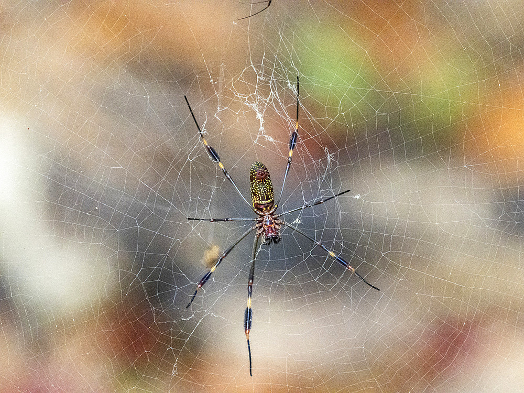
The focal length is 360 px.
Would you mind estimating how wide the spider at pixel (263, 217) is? 53 millimetres
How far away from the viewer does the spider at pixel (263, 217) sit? 122 millimetres
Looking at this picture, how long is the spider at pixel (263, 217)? 99 millimetres
